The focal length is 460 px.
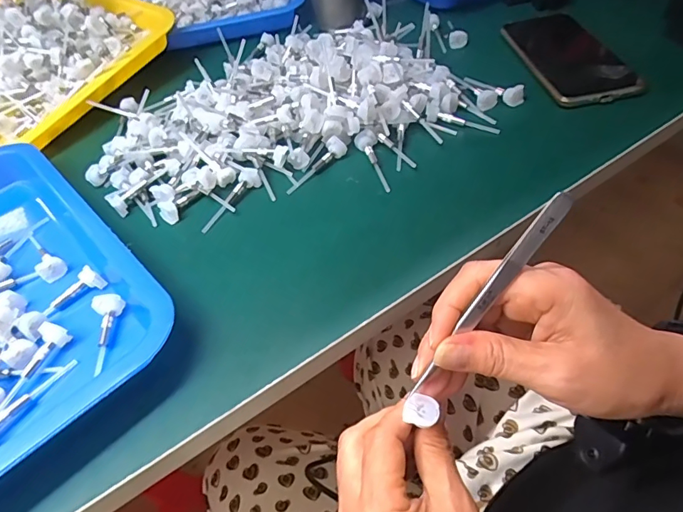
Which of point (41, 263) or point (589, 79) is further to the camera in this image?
point (589, 79)

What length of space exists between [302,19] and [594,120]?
369 millimetres

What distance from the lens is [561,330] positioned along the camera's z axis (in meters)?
0.225

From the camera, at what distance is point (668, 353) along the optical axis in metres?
0.227

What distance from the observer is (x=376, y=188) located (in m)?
0.378

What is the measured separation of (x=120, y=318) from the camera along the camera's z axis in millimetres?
319

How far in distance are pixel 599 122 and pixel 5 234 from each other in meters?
0.515

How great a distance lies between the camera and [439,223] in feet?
1.162

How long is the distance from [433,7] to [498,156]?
283 millimetres

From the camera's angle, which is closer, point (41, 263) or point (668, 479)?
point (668, 479)

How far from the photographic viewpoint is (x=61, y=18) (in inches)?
20.83

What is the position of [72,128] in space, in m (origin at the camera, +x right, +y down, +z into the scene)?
(-0.293, -0.139, 0.507)

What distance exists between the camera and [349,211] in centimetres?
37.3

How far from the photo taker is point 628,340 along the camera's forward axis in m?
0.221

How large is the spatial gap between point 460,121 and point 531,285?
23.5 centimetres

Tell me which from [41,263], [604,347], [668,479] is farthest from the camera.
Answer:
[41,263]

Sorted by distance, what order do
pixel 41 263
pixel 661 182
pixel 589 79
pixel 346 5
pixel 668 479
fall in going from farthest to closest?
pixel 661 182
pixel 589 79
pixel 346 5
pixel 41 263
pixel 668 479

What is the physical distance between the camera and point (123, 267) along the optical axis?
1.030 feet

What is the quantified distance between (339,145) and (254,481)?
35.1 centimetres

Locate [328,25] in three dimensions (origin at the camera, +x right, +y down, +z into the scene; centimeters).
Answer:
(-1.7, -28.4, 57.2)

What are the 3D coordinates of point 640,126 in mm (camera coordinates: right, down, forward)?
(248, -107, 385)

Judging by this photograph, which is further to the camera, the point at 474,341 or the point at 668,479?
the point at 668,479

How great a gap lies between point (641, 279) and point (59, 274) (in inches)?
48.89
